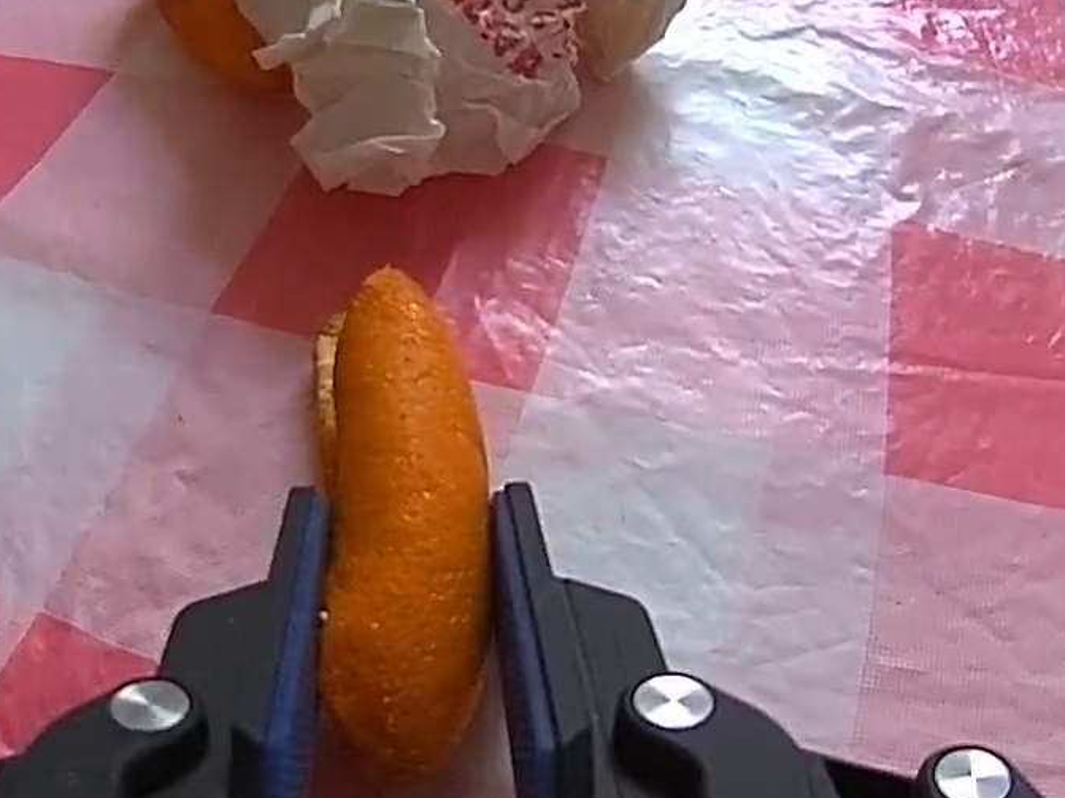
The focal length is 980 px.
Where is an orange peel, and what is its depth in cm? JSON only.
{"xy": [405, 492], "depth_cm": 11.2}
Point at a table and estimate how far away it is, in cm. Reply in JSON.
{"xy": [968, 207], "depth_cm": 16.3}
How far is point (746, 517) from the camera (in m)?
0.128
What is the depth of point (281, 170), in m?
0.179
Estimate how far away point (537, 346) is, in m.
0.150
